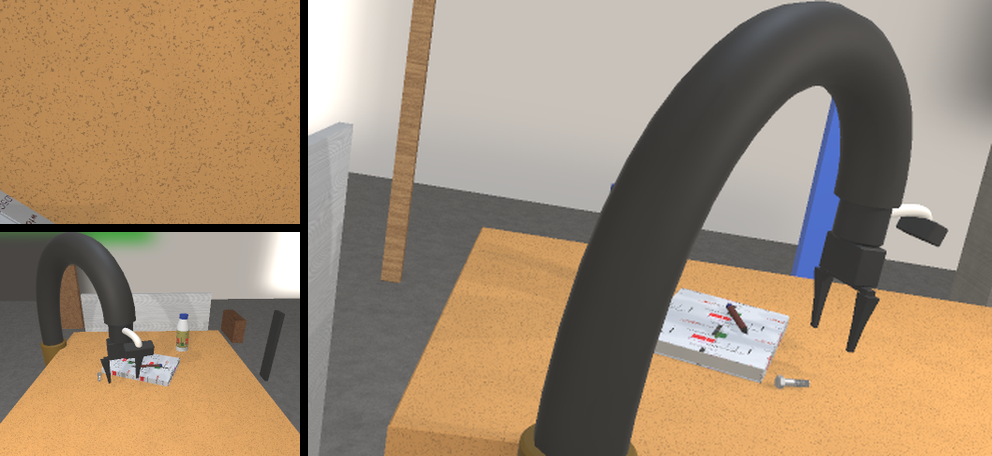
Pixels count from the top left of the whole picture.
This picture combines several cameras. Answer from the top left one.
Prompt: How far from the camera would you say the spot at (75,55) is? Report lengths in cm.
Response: Its depth is about 15.0 cm.

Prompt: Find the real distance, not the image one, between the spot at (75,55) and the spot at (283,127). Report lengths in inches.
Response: It's about 4.7 in.

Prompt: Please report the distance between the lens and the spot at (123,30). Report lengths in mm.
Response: Its depth is about 147 mm.

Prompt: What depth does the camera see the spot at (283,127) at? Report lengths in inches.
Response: About 6.1 in from the camera.

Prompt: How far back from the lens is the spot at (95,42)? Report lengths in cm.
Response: 14.8 cm or so.

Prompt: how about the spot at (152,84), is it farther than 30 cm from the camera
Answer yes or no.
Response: no

